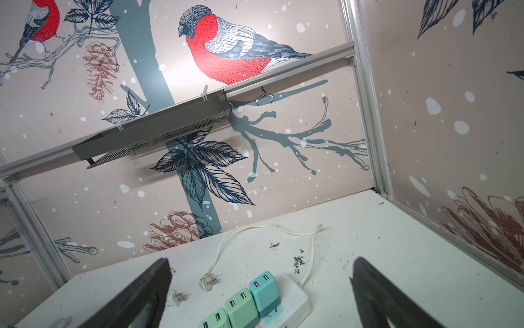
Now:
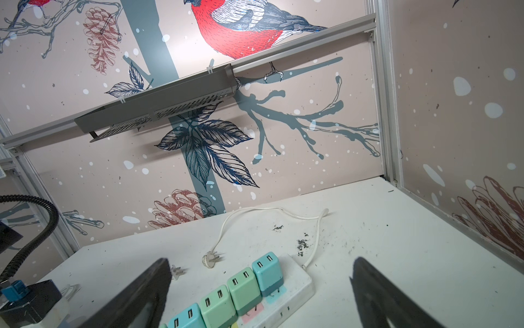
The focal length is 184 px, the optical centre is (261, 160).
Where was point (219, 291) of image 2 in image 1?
[216, 314]
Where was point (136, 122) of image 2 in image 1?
[133, 147]
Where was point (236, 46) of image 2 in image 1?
[228, 73]
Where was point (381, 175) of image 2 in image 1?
[371, 188]
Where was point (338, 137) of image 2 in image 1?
[328, 153]
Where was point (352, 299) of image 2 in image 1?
[348, 315]
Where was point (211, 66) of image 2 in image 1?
[205, 92]
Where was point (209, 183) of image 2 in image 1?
[205, 203]
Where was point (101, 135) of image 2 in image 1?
[98, 162]
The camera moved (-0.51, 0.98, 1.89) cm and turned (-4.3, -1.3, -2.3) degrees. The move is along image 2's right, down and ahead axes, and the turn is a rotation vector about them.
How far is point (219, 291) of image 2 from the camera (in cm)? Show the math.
Same point in image 1: (216, 314)
Lens distortion: small, but non-square pixels can throw off triangulation
Depth by eye ≈ 26.7 cm
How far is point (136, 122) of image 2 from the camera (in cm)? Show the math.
Same point in image 1: (133, 147)
Lens distortion: small
Without the rotation = (133, 147) rotated by (4.3, 1.3, 2.3) degrees = (139, 128)
Disparity in y = 128 − 122 = 6 px, too small to triangulate
Depth by eye ≈ 47.2 cm
